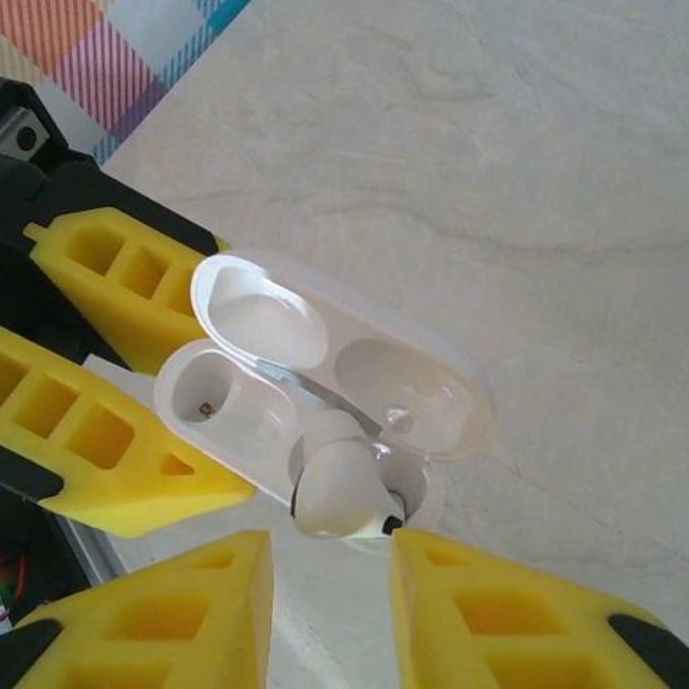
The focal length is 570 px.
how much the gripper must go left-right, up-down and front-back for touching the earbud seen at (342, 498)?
0.2 centimeters to the right, then 0.6 centimeters up, then 0.8 centimeters forward.
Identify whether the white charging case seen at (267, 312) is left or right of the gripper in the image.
Left.
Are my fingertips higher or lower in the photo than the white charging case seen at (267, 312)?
Lower.
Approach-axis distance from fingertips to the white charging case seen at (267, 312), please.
3.1 centimeters.
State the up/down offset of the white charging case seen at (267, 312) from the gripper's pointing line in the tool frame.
3.1 centimeters up.
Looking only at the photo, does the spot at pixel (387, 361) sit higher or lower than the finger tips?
Higher.
